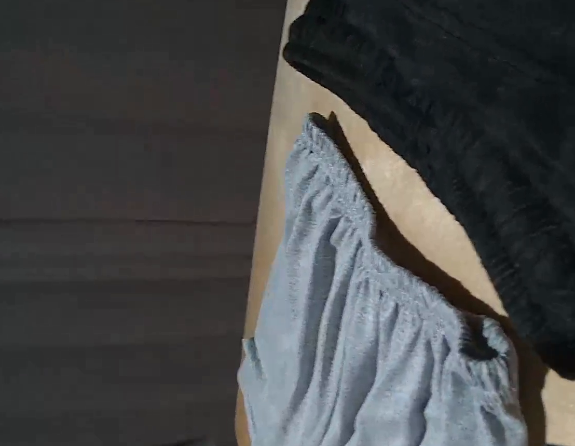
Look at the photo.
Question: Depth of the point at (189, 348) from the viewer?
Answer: 1.281 m.

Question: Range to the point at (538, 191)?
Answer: 0.141 m.

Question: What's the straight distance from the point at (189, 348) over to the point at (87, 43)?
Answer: 0.720 m.

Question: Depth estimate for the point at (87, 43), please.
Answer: 0.926 m.

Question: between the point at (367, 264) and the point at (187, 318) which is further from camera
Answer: The point at (187, 318).

